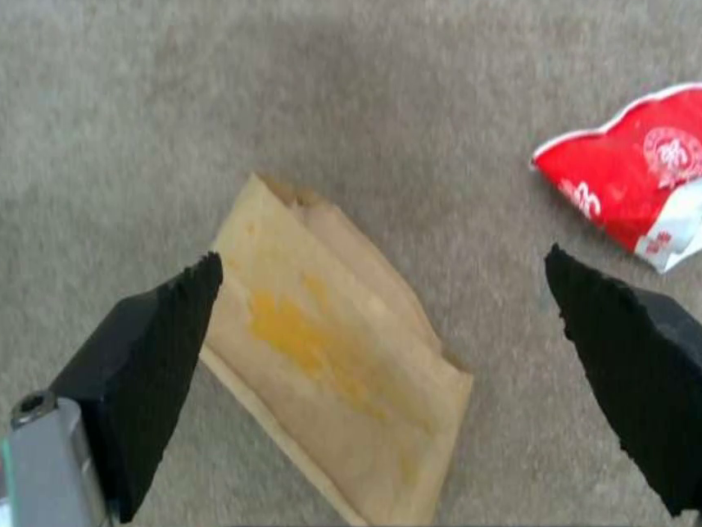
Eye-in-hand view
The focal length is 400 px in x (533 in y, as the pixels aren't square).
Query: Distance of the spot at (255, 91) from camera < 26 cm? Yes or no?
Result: no
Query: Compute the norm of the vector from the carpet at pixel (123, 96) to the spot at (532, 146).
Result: 34.6 cm
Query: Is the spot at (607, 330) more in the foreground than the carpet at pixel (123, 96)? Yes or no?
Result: yes
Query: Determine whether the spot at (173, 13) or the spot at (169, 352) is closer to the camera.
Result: the spot at (169, 352)
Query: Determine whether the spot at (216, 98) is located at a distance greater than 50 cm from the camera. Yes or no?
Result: no
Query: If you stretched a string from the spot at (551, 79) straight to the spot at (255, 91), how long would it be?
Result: 25.3 cm
